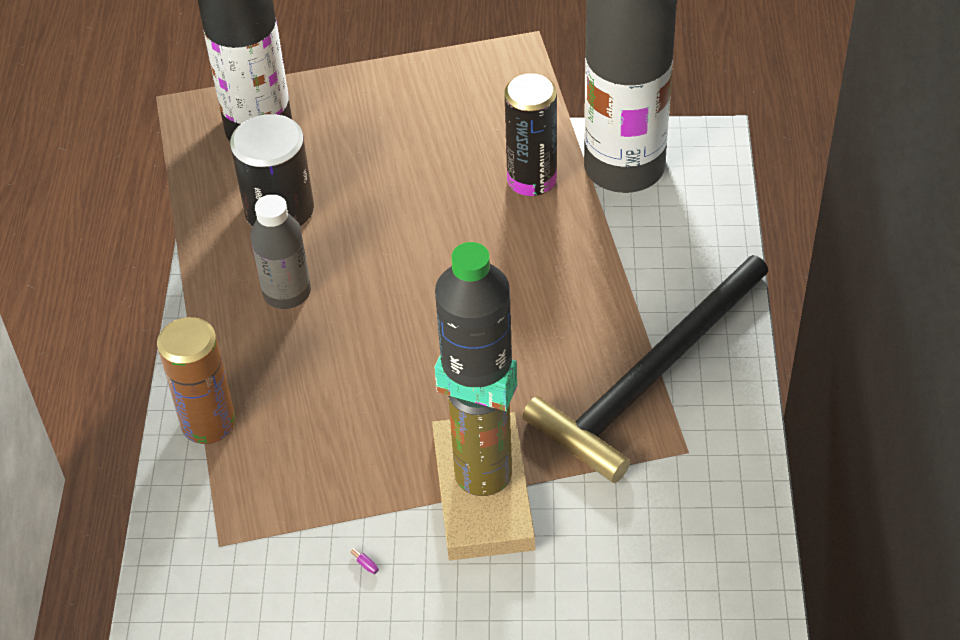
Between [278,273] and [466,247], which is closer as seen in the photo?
[466,247]

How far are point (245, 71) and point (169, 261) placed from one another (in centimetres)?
100.5

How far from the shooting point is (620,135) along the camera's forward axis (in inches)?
70.02

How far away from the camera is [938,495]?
4.744ft

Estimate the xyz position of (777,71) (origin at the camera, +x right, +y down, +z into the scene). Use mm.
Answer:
(514, -429, 2999)

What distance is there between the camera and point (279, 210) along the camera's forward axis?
167.3cm

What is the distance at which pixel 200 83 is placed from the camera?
3.030 meters

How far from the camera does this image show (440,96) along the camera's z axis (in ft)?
6.386

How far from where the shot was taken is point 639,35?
1673 mm

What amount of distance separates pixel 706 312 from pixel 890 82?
0.281 m

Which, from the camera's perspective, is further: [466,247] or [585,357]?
[585,357]

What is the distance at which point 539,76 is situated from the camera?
176.7 centimetres

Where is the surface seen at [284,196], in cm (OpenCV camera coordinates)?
(-20.0, -12.6, 177.8)

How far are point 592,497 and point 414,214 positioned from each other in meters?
0.399

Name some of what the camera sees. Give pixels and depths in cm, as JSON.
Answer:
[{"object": "can", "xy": [480, 446], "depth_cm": 151.4}]

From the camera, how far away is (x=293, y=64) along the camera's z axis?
3.053 m

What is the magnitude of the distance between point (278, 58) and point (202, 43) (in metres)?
1.311

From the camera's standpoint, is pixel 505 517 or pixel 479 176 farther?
pixel 479 176
